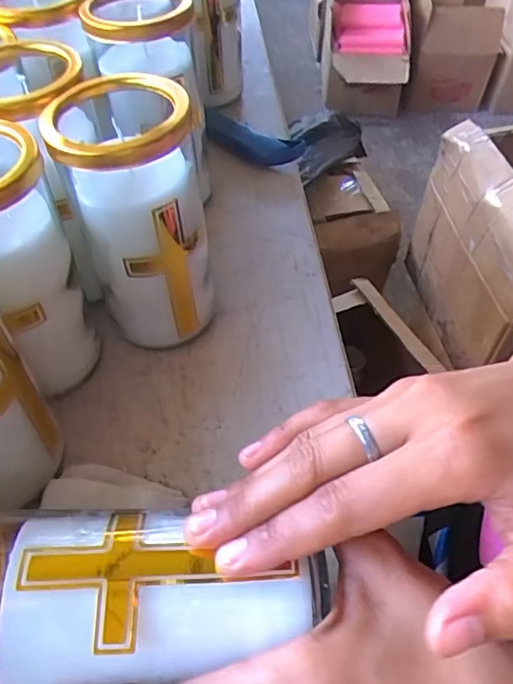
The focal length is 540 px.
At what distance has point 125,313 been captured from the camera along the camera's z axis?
0.317 m

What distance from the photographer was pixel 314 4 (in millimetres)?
1912

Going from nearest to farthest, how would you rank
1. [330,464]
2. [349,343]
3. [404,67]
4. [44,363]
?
[330,464] < [44,363] < [349,343] < [404,67]

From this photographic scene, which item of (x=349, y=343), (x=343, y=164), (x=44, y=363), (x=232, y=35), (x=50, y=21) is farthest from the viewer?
(x=343, y=164)

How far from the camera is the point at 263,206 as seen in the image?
42.5cm

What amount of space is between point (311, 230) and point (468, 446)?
0.860 feet

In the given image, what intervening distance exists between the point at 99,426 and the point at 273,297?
0.453ft

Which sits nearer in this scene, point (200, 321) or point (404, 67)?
point (200, 321)

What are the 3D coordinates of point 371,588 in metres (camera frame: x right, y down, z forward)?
(0.041, 0.089, 0.194)

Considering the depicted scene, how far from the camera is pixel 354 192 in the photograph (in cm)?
113.1

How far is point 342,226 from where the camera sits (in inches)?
41.95

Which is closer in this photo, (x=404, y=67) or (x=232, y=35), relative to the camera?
(x=232, y=35)

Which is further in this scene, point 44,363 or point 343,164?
point 343,164

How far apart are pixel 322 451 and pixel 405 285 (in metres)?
1.242

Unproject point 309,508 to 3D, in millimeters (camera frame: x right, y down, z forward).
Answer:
(18, 56, 181)

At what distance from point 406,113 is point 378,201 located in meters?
1.006

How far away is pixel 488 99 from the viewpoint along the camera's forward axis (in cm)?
195.9

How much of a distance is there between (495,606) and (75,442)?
22.3cm

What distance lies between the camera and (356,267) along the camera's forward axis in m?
1.076

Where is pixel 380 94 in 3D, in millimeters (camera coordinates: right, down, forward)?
(421, -842, 1839)

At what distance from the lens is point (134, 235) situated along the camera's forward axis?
26.7 cm

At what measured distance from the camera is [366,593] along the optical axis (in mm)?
193

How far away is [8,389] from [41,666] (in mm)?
105
